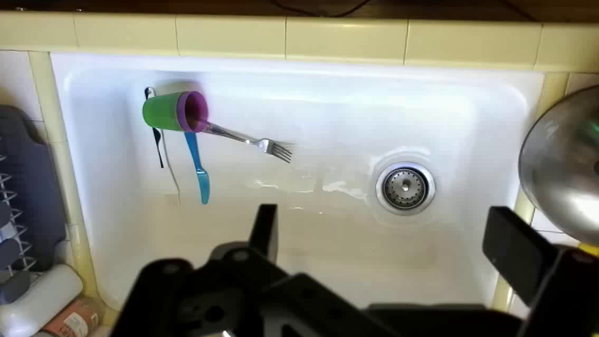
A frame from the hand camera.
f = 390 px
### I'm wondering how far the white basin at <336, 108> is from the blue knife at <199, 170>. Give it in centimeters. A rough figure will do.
31 centimeters

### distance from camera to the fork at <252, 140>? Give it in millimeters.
759 millimeters

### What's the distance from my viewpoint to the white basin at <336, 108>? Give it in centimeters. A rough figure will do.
71 centimeters

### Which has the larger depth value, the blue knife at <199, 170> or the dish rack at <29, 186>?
The blue knife

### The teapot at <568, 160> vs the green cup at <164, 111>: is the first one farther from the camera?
No

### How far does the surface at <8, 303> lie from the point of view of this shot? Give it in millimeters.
601 millimeters

